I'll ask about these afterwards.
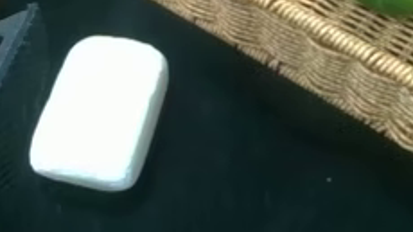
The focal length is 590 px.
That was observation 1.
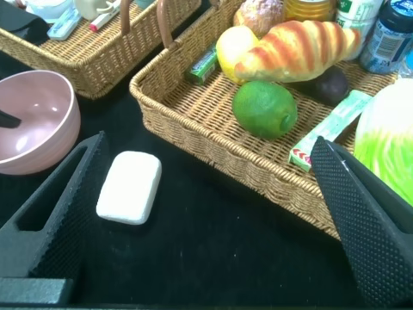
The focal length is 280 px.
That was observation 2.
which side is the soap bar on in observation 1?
left
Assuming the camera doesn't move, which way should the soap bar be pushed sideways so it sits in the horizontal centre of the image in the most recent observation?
right
